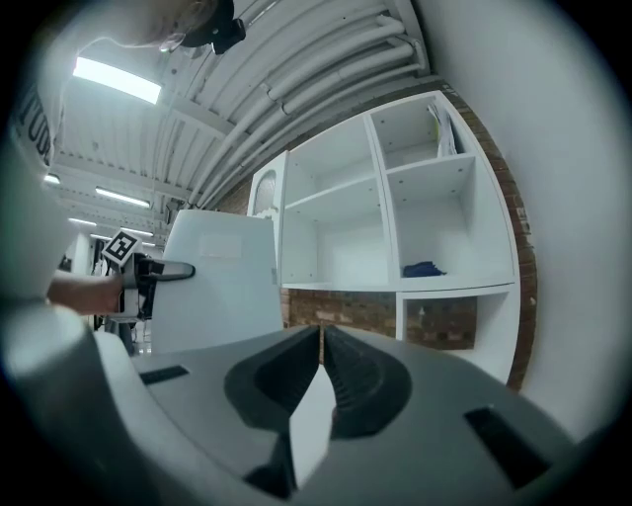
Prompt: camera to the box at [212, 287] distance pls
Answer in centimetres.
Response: 24.5 cm

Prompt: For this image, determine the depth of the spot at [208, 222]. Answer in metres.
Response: 0.292 m

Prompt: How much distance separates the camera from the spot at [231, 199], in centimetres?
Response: 187.4 cm

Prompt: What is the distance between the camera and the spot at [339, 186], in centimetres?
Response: 46.2 cm

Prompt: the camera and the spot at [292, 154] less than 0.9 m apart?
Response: yep

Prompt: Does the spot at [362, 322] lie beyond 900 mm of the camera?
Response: nope

